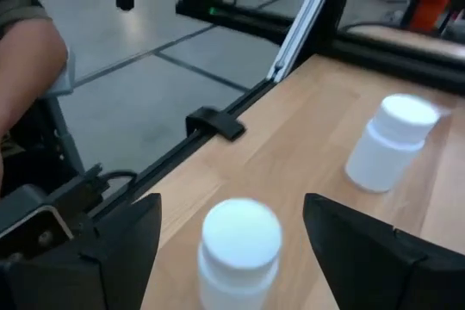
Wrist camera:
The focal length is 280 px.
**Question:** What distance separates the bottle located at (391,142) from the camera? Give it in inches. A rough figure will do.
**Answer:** approximately 8 in

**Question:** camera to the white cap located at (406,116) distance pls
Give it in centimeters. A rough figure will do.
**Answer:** approximately 19 cm

